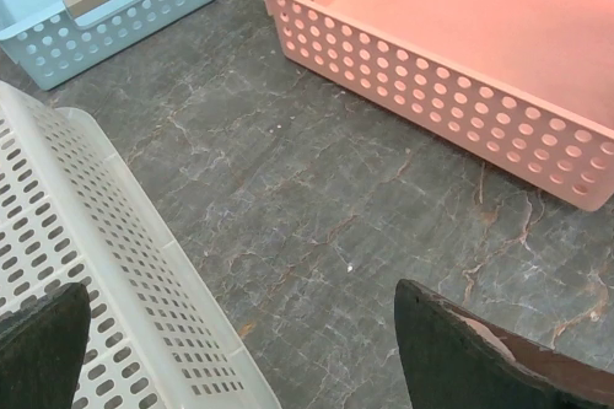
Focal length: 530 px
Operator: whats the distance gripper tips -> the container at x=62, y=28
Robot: about 36.2 cm
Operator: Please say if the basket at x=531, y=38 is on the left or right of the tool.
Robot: right
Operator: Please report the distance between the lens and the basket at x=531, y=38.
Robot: about 43.0 cm
